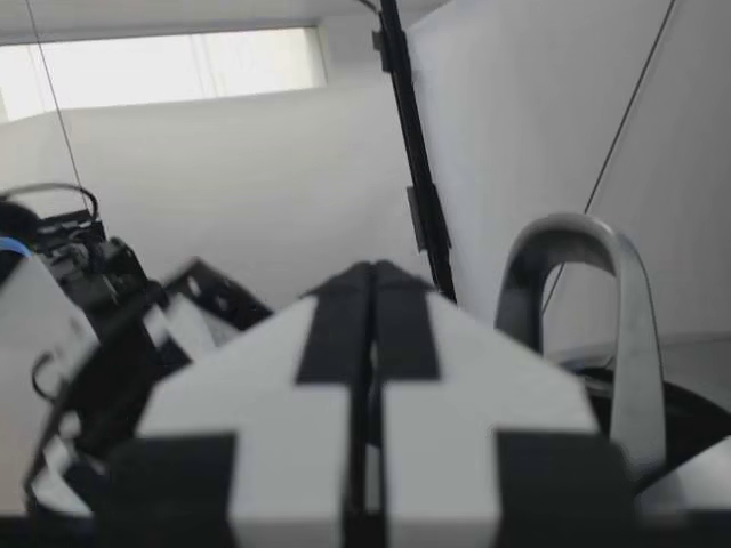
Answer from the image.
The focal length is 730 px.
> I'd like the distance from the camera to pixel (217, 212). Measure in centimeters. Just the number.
95.3
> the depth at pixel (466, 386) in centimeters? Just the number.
7.3
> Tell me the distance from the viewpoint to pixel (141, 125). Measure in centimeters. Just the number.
94.7
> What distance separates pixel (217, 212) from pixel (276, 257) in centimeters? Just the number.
9.7
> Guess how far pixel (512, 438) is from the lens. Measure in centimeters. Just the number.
6.5
